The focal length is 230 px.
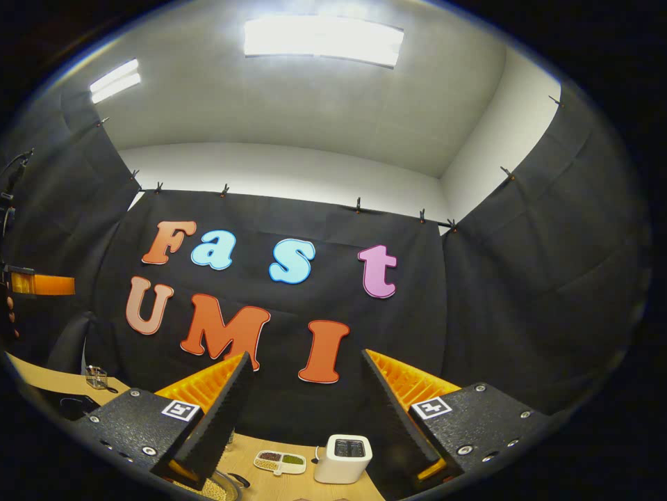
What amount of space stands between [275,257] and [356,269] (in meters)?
0.313

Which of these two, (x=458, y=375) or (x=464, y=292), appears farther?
(x=464, y=292)

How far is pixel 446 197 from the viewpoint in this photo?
2.019 m

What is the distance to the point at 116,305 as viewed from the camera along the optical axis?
0.664 metres

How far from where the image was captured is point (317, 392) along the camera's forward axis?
62.2cm

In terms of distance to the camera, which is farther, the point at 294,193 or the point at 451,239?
the point at 294,193

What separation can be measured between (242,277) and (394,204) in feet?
4.996

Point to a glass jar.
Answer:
(96, 377)

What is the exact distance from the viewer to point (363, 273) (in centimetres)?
85.6

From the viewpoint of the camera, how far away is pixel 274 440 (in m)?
0.501

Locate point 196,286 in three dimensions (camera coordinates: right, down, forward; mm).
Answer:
(-527, 149, 767)

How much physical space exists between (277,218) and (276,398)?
31.44 inches

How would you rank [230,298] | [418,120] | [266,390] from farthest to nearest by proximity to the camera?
[418,120] > [230,298] > [266,390]

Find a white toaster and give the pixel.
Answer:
[343, 457]

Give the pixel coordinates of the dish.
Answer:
(280,462)

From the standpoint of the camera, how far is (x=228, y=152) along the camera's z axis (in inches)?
78.96

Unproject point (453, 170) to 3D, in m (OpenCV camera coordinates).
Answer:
(1.203, -0.906, 1.925)

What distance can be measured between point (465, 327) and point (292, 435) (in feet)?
2.544

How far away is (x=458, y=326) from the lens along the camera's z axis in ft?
2.482

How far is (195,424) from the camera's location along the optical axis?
0.048m
